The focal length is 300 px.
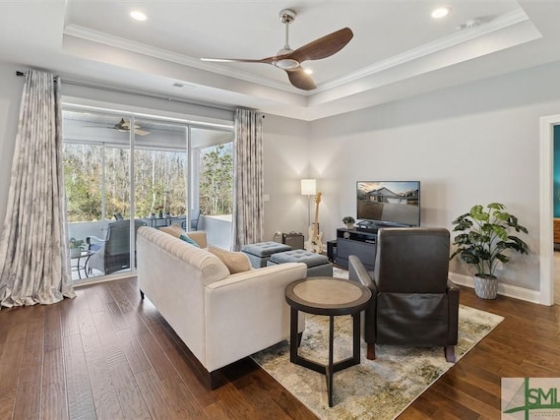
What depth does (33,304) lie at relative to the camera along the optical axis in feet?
11.6

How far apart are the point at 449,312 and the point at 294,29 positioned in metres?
3.02

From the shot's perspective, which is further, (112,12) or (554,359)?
(112,12)

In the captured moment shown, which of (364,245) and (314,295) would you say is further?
(364,245)

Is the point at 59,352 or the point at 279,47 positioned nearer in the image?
the point at 59,352

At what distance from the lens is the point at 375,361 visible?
2.35 meters

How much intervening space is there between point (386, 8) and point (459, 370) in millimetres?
3123

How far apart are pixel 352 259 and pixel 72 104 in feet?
13.2

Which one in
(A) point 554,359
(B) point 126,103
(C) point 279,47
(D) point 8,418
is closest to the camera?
(D) point 8,418

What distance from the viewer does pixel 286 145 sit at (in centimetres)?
603

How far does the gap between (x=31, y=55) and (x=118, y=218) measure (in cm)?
219

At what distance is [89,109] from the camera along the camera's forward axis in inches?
165

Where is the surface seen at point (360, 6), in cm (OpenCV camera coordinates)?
(74, -186, 274)

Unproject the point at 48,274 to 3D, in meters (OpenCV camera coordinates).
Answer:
(-2.76, 0.78, 3.69)

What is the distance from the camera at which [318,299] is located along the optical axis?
2.01 metres

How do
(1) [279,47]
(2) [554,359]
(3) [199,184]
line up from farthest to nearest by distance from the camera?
(3) [199,184], (1) [279,47], (2) [554,359]

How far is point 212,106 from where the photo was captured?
504 cm

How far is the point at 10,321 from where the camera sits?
3109 millimetres

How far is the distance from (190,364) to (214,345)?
0.48 metres

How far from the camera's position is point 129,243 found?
15.2 feet

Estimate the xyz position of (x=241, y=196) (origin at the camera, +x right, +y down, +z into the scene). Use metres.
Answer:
(-0.67, -0.24, 5.33)

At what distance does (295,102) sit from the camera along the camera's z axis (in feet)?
16.7

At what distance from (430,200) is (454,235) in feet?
1.97
